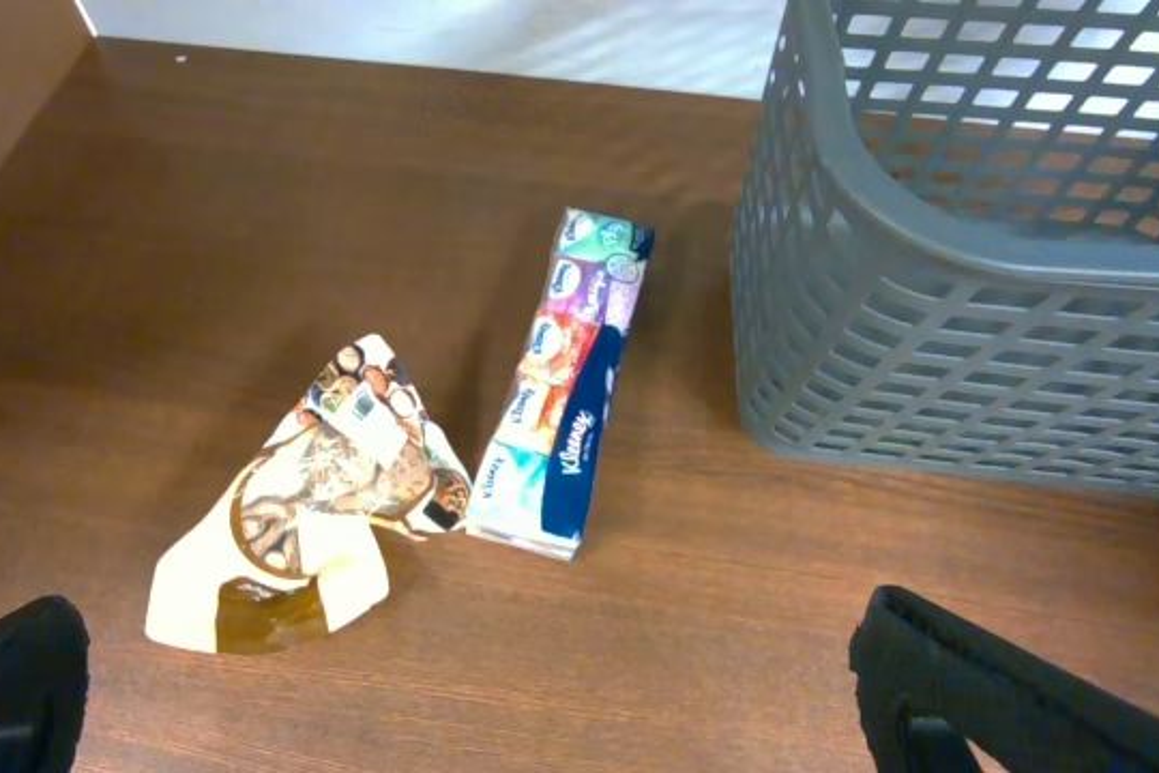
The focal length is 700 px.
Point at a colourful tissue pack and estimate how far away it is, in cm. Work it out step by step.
Position in the image: (535, 475)
Edges: (518, 369), (611, 394)
Apparent size = sqrt((611 - 518)**2 + (394 - 369)**2) = 96 px
Real size ~ 6.5 cm
Depth = focal length * real size / apparent size = 700 * 6.5 / 96 = 47.4 cm
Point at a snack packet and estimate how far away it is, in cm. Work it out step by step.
Position in the image: (269, 578)
Edges: (215, 651), (423, 408)
Apparent size = sqrt((423 - 215)**2 + (651 - 408)**2) = 320 px
Real size ~ 19.3 cm
Depth = focal length * real size / apparent size = 700 * 19.3 / 320 = 42.2 cm
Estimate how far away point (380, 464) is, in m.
0.450
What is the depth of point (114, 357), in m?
0.550
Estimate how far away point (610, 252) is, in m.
0.522
